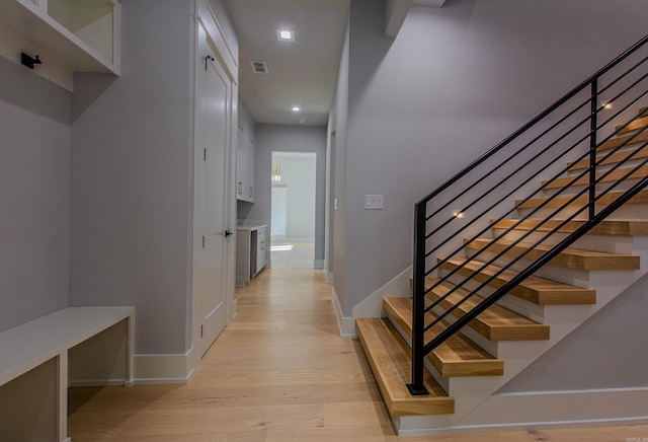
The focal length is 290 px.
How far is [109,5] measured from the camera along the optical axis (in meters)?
1.84

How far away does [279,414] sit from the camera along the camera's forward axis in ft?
5.45

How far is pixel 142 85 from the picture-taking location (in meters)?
1.92

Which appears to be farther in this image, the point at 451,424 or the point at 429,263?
the point at 429,263

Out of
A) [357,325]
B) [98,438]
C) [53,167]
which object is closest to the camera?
[98,438]

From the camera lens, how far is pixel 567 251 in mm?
1759

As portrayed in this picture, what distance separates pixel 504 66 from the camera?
8.97 ft

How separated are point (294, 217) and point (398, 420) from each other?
10.7m

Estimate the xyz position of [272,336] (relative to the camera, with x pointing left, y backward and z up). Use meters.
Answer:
(0.47, -2.71, -1.06)

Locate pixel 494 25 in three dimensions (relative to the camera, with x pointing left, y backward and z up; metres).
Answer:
(-1.58, -2.73, 1.81)

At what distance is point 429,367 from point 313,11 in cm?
305

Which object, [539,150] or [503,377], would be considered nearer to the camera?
[503,377]

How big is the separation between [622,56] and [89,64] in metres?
3.18

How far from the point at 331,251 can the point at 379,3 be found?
3.17m

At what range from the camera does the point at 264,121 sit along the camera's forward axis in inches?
228

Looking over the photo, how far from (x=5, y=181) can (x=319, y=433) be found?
79.5 inches

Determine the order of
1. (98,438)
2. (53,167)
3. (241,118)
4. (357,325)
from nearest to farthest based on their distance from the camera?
1. (98,438)
2. (53,167)
3. (357,325)
4. (241,118)

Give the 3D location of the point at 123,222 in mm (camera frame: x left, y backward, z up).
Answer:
(1310, -1918, -10)

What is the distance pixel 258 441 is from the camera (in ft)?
4.77

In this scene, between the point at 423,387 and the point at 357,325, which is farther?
the point at 357,325

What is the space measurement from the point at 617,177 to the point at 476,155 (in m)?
0.96

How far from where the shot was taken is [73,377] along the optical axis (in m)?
1.88

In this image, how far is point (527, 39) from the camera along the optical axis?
2.74 m
